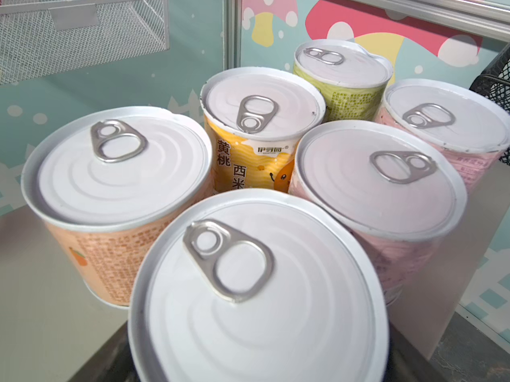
Estimate the silver pull-tab lid at <206, 255>'s real width, not how big it looks in the image.

2.0 cm.

How much distance lies between the can lid at <439, 110> and the silver pull-tab lid at <206, 255>, point to point?

16.4 cm.

So how long's the silver pull-tab lid at <206, 255>?

3.1 cm.

